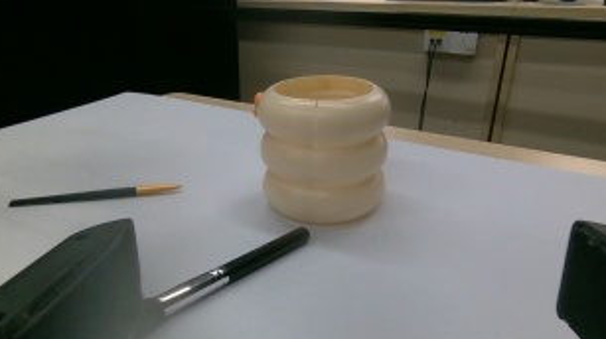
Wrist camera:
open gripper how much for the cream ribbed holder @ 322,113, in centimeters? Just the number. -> 9.6
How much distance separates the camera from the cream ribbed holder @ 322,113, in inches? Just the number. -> 11.5
